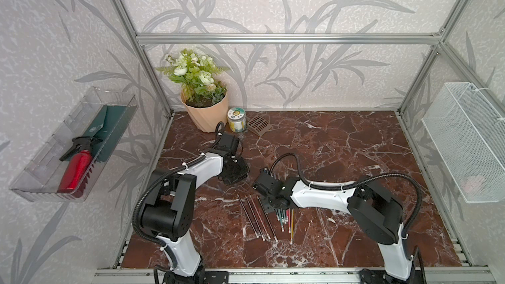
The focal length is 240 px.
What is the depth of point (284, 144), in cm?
110.3
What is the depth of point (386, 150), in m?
1.081
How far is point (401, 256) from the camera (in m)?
0.577
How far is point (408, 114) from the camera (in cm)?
124.3
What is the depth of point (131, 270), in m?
0.773
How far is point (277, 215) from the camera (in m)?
0.886
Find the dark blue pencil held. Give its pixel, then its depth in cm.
(262, 238), 83.8 cm
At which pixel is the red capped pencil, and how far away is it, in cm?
(268, 238), 83.9 cm
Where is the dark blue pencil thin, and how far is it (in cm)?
(256, 234), 84.7 cm
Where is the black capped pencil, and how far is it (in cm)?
(275, 239), 83.8 cm
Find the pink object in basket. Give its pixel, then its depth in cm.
(472, 186), 72.7 cm
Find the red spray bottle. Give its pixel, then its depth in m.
(74, 178), 0.576 m
